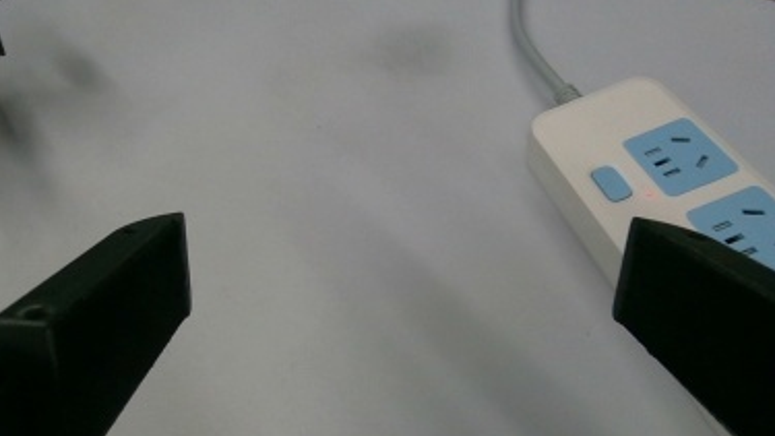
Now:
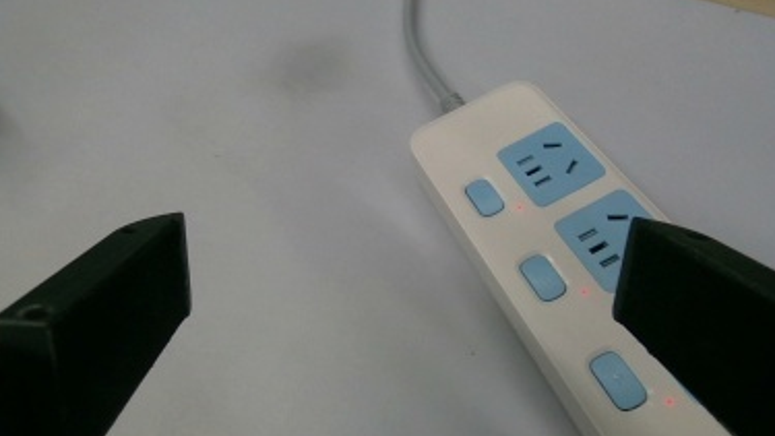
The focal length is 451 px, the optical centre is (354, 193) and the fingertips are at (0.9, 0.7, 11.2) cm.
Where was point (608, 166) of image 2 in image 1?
[741, 163]
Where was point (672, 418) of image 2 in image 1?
out of view
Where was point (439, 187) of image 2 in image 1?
[563, 170]
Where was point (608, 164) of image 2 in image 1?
[741, 161]
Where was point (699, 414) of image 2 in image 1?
out of view
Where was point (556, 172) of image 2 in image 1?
[686, 165]
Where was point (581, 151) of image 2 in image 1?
[711, 147]
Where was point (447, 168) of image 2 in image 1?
[571, 153]
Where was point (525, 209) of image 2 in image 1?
[655, 198]
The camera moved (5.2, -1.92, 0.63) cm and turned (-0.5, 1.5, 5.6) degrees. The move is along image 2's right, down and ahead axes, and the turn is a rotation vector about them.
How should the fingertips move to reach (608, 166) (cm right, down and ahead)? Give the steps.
In image 1: (741, 163)
Lens distortion: small
Corrected for the turn = (741, 163) rotated by (0.5, -1.5, -5.6) degrees = (716, 123)
Disparity in x = 716 − 608 = 108 px
Pixels from centre = 716 − 354 = 362 px
Depth = (focal length × move right − pixels from centre × move ahead) ÷ disparity = (451 × 5.2 − 362 × 0.63) ÷ 108 = (2345.2 − 228.06) ÷ 108 = 2117.14 ÷ 108 = 19.6 cm
Right of the camera = (x − centre x) × depth ÷ focal length = (608 − 354) × 19.6 ÷ 451 = 11.0 cm
Down from the camera = (y − centre y) × depth ÷ focal length = (166 − 193) × 19.6 ÷ 451 = -1.2 cm
Offset = (right, down, depth) − fingertips = (11.0, -1.2, 19.6) − (0.9, 0.7, 11.2) = (10.1, -1.9, 8.4) cm
Would closing now pinch that exact spot? no
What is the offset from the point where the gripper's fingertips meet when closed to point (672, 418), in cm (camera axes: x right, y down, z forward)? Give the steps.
In image 1: out of view, so can't triangulate
Depth by eye ≈ 14.4 cm
Right of the camera ≈ 10.3 cm
Down from the camera ≈ 7.3 cm
Offset = (right, down, depth) − fingertips = (10.3, 7.3, 14.4) − (0.9, 0.7, 11.2) = (9.4, 6.6, 3.2) cm
Would closing now pinch that exact spot? no
